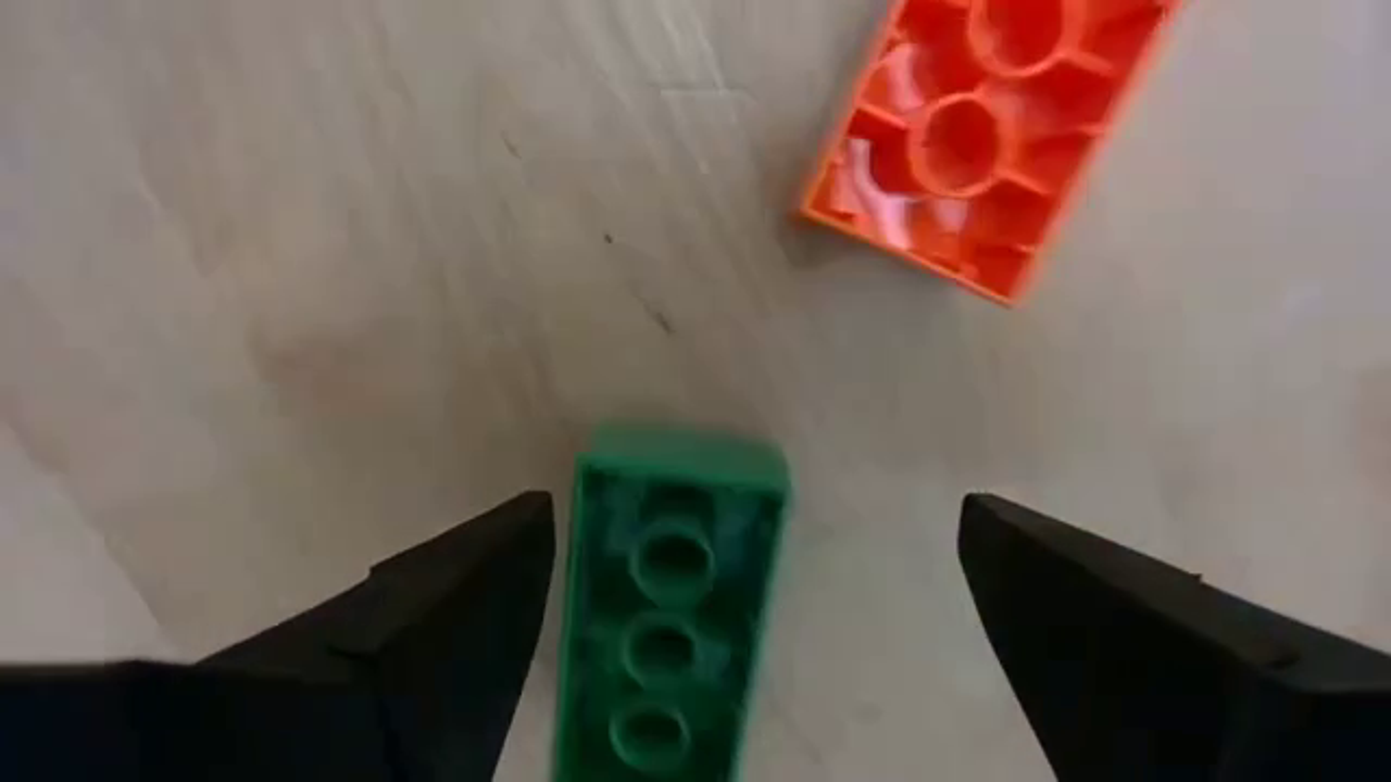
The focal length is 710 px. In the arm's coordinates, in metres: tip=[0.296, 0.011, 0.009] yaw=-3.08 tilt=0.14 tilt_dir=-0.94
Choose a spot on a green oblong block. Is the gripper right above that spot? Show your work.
Green oblong block: at (663, 598)
Going straight down, the gripper lands at: (767, 514)
Offset right in the image ≈ -0.014 m
Offset up in the image ≈ -0.006 m
Image right, in the arm's axes = (cos(yaw), sin(yaw)) = (cos(-3.08), sin(-3.08)) = (-0.998, -0.062)
Image up, in the arm's axes = (-sin(yaw), cos(yaw)) = (0.062, -0.998)
Move = offset right × image right + offset up × image up = -0.014 × (-0.998, -0.062) + (-0.006) × (0.062, -0.998) = (0.014, 0.007) m
Goal = tip + move = (0.296, 0.011) + (0.014, 0.007) = (0.310, 0.018) m
Distance to move = √(0.014² + 0.007²) = 0.016 m
Lined up (within 0.02 m)? 0.016 < 0.02, so yes
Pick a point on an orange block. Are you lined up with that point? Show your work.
Orange block: at (979, 135)
Going straight down, the gripper lands at: (767, 514)
Offset right in the image ≈ 0.024 m
Offset up in the image ≈ 0.055 m
Image right, in the arm's axes = (cos(yaw), sin(yaw)) = (cos(-3.08), sin(-3.08)) = (-0.998, -0.062)
Image up, in the arm's axes = (-sin(yaw), cos(yaw)) = (0.062, -0.998)
Move = offset right × image right + offset up × image up = 0.024 × (-0.998, -0.062) + 0.055 × (0.062, -0.998) = (-0.021, -0.056) m
Goal = tip + move = (0.296, 0.011) + (-0.021, -0.056) = (0.275, -0.045) m
Distance to move = √((-0.021)² + (-0.056)²) = 0.060 m
Lined up (within 0.02 m)? 0.060 ≥ 0.02, so no
